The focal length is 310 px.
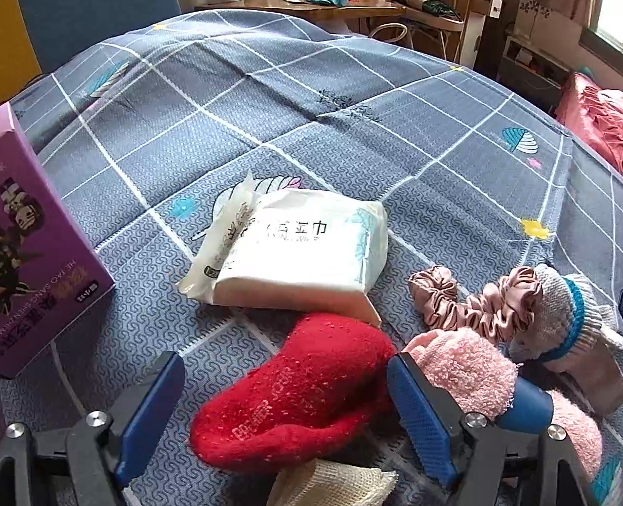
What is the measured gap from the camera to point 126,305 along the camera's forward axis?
151 millimetres

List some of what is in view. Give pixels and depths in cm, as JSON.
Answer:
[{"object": "red sock", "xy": [298, 398], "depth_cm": 10.3}, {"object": "grey checked bedspread", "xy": [338, 84], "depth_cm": 30.9}]

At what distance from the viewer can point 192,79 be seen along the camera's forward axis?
286mm

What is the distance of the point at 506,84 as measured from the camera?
1.68 metres

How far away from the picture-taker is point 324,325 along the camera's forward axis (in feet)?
0.41

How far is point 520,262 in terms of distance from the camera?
18.3 cm

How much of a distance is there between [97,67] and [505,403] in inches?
21.09

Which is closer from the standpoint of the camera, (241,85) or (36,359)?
(36,359)

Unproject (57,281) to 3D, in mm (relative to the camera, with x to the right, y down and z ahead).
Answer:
(-127, 12, 118)

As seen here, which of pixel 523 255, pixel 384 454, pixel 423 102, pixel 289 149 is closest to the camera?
pixel 384 454

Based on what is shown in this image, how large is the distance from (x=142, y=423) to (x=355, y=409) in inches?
3.04

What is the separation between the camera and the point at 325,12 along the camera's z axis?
1.961 ft

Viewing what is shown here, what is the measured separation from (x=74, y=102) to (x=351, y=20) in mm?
818

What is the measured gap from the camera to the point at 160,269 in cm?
16.7

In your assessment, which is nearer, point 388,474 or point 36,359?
point 388,474

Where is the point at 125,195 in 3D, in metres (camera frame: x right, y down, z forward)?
(-0.141, -0.046, 0.204)

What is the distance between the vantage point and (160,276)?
0.16m

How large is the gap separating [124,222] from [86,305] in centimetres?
6.8
